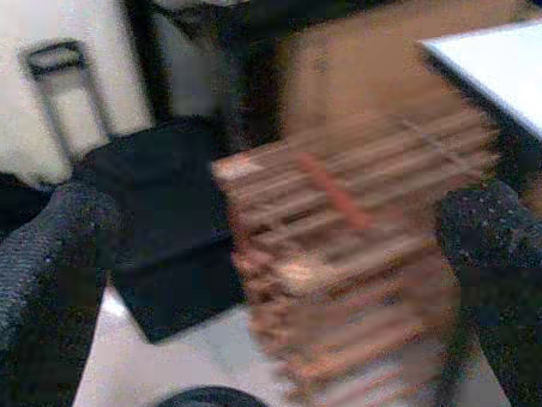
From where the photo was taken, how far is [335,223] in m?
0.589

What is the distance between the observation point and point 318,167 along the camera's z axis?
0.642 meters

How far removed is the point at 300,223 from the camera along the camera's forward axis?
0.617 metres

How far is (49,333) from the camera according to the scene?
7.0cm

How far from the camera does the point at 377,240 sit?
1.833ft

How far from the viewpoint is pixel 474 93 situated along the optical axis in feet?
1.146

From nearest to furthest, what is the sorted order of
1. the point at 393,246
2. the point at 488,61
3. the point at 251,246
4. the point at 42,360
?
the point at 42,360 → the point at 488,61 → the point at 393,246 → the point at 251,246

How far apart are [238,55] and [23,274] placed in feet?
1.910

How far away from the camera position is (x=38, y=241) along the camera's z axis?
7.2 centimetres

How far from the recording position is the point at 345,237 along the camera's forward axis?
57.5 cm

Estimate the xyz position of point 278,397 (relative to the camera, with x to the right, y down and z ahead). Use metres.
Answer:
(0.012, 0.333, 0.865)

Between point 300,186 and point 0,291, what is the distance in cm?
59.3

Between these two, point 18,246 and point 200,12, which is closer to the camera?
point 18,246

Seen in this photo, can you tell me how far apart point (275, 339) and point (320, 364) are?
24.9 cm

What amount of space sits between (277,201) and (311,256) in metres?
0.121

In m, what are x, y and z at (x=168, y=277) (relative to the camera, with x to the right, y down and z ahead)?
(-0.185, 0.133, 0.878)

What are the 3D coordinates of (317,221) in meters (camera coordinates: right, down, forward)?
(0.055, 0.021, 0.589)

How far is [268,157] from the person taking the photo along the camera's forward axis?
68.9 centimetres

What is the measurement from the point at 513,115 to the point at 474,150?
1.196 feet

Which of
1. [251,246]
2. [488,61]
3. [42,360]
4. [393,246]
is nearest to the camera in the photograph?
[42,360]

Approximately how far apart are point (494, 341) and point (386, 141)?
629 mm

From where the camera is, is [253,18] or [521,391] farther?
[253,18]

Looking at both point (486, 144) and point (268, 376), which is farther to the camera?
point (268, 376)
